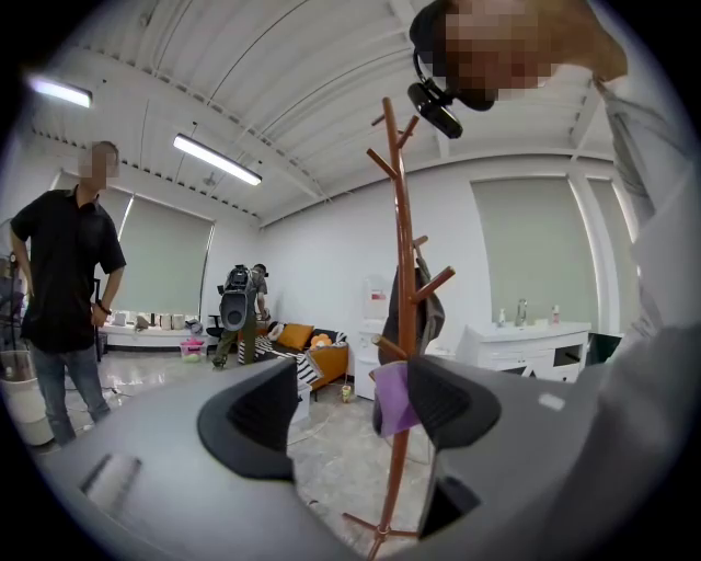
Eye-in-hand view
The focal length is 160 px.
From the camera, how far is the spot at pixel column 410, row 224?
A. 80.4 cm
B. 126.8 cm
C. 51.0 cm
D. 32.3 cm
D
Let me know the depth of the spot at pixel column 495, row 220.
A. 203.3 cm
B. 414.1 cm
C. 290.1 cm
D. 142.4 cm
D
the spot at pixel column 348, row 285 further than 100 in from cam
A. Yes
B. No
B
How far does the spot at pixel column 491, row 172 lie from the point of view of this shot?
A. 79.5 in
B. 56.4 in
B
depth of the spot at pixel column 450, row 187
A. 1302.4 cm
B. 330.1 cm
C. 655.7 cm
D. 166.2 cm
D
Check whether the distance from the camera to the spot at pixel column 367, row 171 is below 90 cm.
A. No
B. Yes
A
